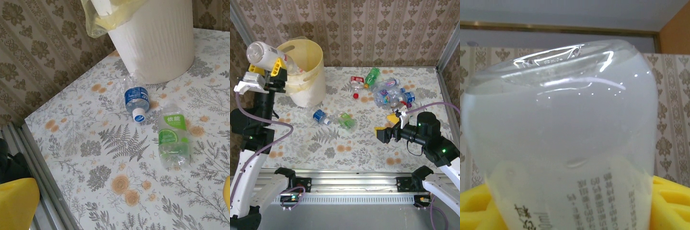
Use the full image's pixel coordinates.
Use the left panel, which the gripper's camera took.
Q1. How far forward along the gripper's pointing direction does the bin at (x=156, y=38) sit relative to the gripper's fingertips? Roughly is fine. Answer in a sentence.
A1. The approach depth from the fingertips to the bin at (x=156, y=38) is about 0.42 meters.

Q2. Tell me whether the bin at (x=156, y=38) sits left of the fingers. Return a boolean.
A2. False

